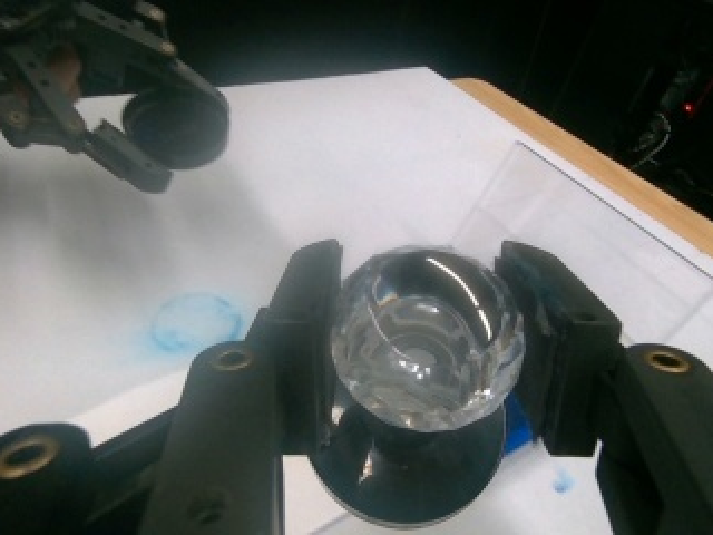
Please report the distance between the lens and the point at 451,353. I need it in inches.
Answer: 3.3 inches.
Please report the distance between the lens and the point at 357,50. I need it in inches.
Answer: 49.5 inches.
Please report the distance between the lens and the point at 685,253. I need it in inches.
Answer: 15.3 inches.
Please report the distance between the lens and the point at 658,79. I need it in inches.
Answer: 62.6 inches.
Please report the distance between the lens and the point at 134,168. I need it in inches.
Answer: 9.4 inches.
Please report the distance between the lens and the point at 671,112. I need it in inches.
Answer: 66.3 inches.
